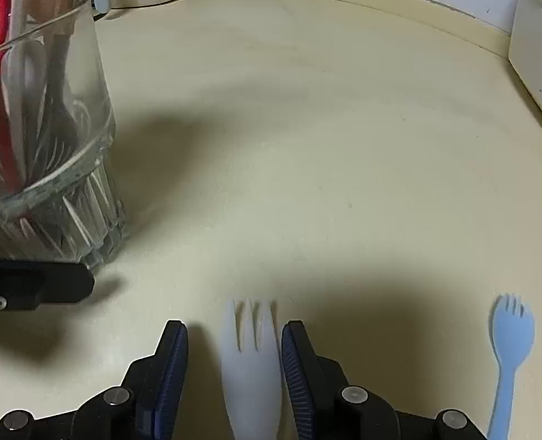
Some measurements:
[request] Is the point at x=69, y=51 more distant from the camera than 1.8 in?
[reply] yes
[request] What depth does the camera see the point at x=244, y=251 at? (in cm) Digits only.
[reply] 15.8
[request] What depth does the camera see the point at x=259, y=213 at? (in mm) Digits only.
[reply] 173
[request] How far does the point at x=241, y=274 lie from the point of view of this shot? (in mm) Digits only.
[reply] 150
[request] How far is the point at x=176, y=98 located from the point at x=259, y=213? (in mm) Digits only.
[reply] 133
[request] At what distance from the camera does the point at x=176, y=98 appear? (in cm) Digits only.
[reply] 24.5
